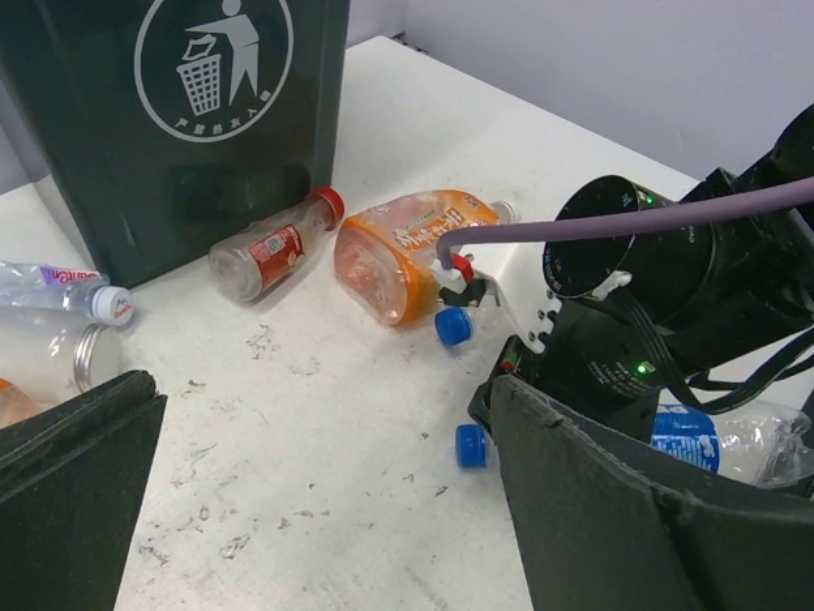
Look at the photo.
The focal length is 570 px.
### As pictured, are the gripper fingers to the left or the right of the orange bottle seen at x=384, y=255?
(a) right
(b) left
(b)

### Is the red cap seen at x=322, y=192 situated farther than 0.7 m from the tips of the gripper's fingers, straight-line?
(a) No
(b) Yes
(a)

